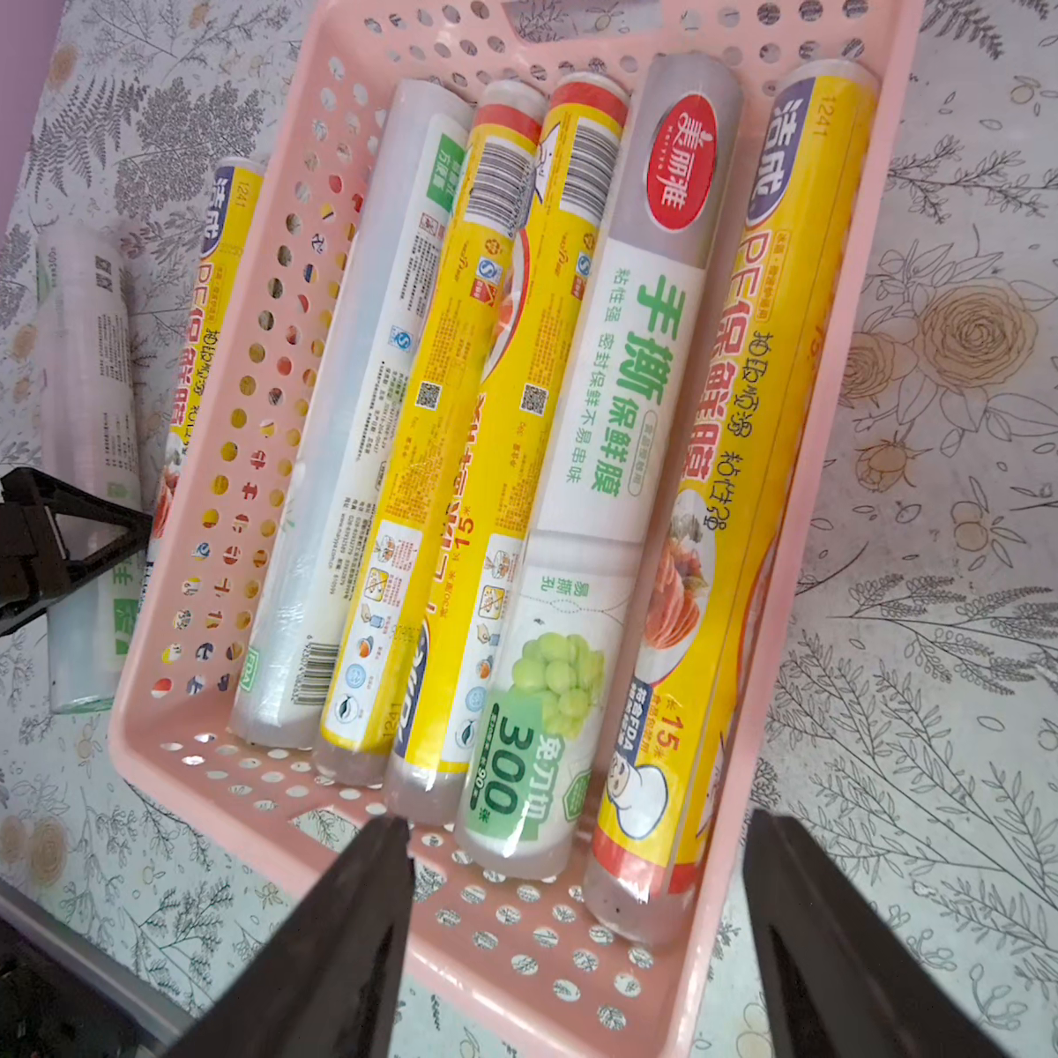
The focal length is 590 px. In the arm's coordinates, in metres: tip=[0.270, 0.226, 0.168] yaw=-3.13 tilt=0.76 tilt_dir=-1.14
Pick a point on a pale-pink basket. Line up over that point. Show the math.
Pale-pink basket: pixel (286, 301)
Going straight down, the gripper lands at: (701, 752)
Offset right in the image ≈ -0.187 m
Offset up in the image ≈ 0.186 m
Image right, in the arm's axes = (cos(yaw), sin(yaw)) = (cos(-3.13), sin(-3.13)) = (-1.000, -0.012)
Image up, in the arm's axes = (-sin(yaw), cos(yaw)) = (0.012, -1.000)
Move = offset right · image right + offset up · image up = -0.187 · (-1.000, -0.012) + 0.186 · (0.012, -1.000) = (0.189, -0.184) m
Goal = tip + move = (0.270, 0.226) + (0.189, -0.184) = (0.459, 0.042) m
Length of the move = √(0.189² + (-0.184)²) = 0.264 m
Already lined up (within 0.02 m)? 0.264 ≥ 0.02, so no
